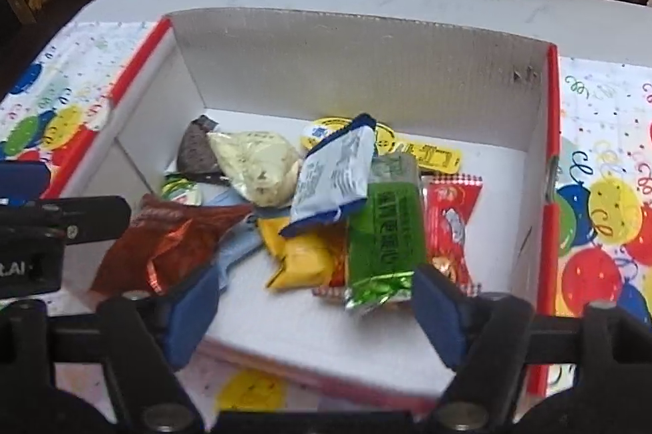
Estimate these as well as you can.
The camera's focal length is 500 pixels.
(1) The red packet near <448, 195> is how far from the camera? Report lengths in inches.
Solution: Its depth is about 12.3 in.
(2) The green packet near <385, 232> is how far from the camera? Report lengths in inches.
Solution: Its depth is about 11.0 in.
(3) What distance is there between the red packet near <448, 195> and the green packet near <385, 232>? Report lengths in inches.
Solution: Straight line: 2.4 in.
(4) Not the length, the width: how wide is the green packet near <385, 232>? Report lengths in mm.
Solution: Somewhere near 43 mm.
